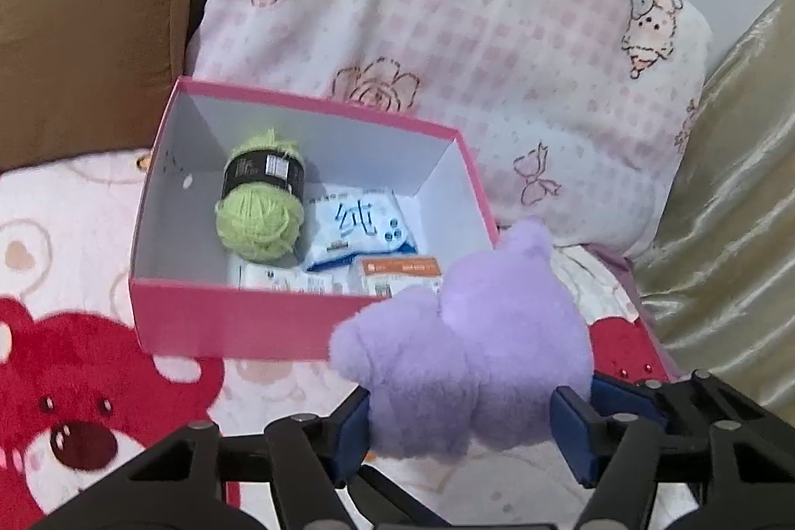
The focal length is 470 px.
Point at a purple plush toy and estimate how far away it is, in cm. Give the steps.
Position in the image: (467, 363)
Opposite edges: (436, 292), (512, 447)
Size in pixels = √((512 - 436)² + (447 - 292)²) = 173 px
Real size ≈ 5.8 cm
Distance from the camera = focal length · real size / size in pixels = 470 · 5.8 / 173 = 15.8 cm
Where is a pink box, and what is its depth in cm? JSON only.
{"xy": [236, 326], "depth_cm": 29.5}
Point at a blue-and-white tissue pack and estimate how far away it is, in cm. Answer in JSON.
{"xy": [363, 228], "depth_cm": 44.7}
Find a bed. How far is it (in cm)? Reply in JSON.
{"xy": [79, 288], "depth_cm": 28.9}
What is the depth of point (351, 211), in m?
0.448
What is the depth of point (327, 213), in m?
0.433
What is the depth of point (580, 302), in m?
0.573
